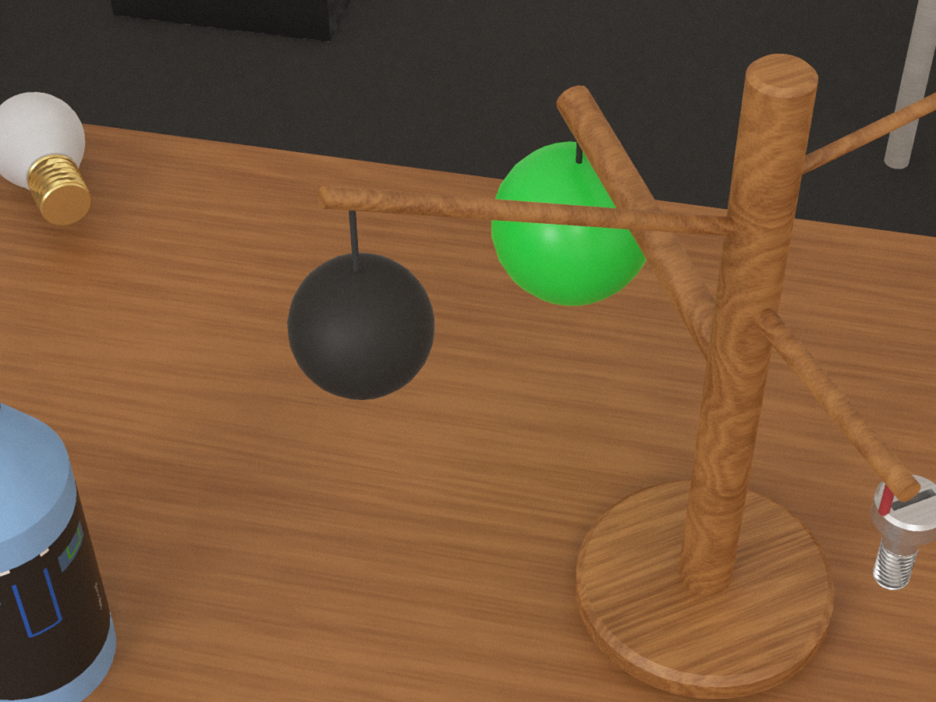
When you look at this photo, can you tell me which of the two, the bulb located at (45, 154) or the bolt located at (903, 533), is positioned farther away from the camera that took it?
It's the bulb.
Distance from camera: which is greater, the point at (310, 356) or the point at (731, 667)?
The point at (731, 667) is further.
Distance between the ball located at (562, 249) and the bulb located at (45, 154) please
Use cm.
approx 29.8 centimeters
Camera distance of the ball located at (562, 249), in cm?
Roughly 64.9 centimeters.
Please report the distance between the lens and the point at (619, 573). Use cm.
It's roughly 65.9 centimeters from the lens.
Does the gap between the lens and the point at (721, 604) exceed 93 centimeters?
No.
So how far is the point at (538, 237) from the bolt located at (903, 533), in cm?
Around 20.5 centimeters.
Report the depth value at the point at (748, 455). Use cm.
Around 59.7 centimeters.
